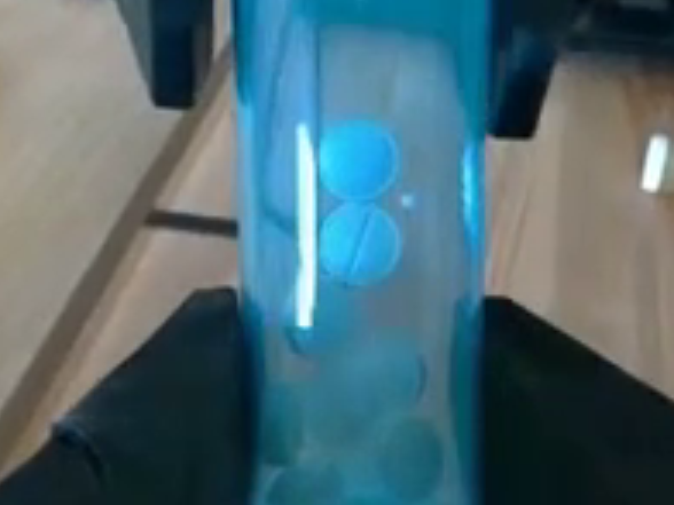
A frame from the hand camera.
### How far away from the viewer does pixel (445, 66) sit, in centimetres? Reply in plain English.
Looking through the camera, pixel (445, 66) is about 9.4 centimetres away.

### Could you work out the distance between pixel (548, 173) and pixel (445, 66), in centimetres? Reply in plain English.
A string stretched from pixel (548, 173) to pixel (445, 66) would measure 48.8 centimetres.

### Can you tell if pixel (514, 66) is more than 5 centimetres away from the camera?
Yes.

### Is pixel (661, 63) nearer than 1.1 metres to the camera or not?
Yes.

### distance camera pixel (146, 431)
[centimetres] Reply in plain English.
Pixel (146, 431) appears at a camera distance of 7.5 centimetres.

